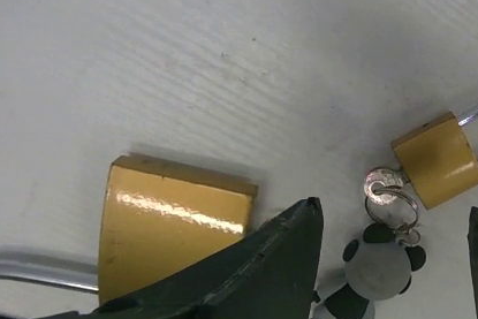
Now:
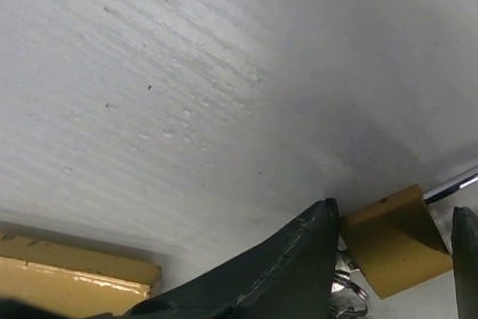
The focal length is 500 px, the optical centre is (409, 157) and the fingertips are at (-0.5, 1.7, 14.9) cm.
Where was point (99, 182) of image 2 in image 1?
[212, 118]
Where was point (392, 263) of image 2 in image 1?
[435, 177]
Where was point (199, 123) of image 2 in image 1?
[288, 67]
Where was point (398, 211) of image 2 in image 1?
[438, 133]
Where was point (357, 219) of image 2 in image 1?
[406, 140]
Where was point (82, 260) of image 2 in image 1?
[201, 177]
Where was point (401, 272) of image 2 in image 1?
[442, 185]
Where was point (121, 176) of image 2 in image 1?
[228, 112]
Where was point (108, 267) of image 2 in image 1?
[221, 183]
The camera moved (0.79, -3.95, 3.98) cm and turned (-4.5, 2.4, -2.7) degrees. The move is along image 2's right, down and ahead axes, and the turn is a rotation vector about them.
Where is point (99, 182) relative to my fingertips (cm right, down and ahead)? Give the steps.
Same point in image 1: (212, 118)
Lens distortion: small
With the camera's turn undone = (212, 118) rotated by (4.5, -2.4, 2.7) degrees = (188, 67)
Parallax in y = 67 − 182 = -115 px
Pixels from centre = 67 − 157 = -90 px
Depth = (focal length × move down − pixels from centre × move ahead) / parallax = (500 × (-3.95) − (-90) × 3.98) / (-115) = (-1975 − (-358.2)) / (-115) = -1616.8 / (-115) = 14.1 cm
Right of the camera = (x − centre x) × depth / focal length = (99 − 409) × 14.1 / 500 = -8.7 cm
Down from the camera = (y − centre y) × depth / focal length = (182 − 157) × 14.1 / 500 = 0.7 cm
Offset = (right, down, depth) − fingertips = (-8.7, 0.7, 14.1) − (-0.5, 1.7, 14.9) = (-8.2, -1.0, -0.8) cm
Between the fingers? no
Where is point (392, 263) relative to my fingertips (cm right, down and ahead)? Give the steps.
Same point in image 1: (435, 177)
Lens distortion: small
With the camera's turn undone = (435, 177) rotated by (4.5, -2.4, 2.7) degrees = (414, 138)
Parallax in y = 138 − 263 = -125 px
Pixels from centre = 138 − 157 = -19 px
Depth = (focal length × move down − pixels from centre × move ahead) / parallax = (500 × (-3.95) − (-19) × 3.98) / (-125) = (-1975 − (-75.62)) / (-125) = -1899.38 / (-125) = 15.2 cm
Right of the camera = (x − centre x) × depth / focal length = (392 − 409) × 15.2 / 500 = -0.5 cm
Down from the camera = (y − centre y) × depth / focal length = (263 − 157) × 15.2 / 500 = 3.2 cm
Offset = (right, down, depth) − fingertips = (-0.5, 3.2, 15.2) − (-0.5, 1.7, 14.9) = (0.0, 1.5, 0.3) cm
Between the fingers? maybe
